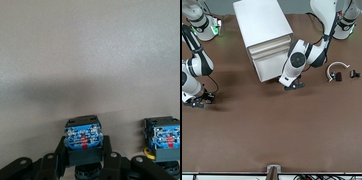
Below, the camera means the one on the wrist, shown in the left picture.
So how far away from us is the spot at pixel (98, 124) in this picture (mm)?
I'd say 137 millimeters.
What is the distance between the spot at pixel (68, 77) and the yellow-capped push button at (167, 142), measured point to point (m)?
Straight line: 0.121 meters.
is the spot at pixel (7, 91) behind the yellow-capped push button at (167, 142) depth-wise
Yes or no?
yes
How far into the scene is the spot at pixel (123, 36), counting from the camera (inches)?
It's about 6.0 inches away.
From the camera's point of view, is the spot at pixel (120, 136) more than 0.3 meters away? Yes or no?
no
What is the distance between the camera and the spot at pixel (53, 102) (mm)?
I'd estimate 166 millimeters.
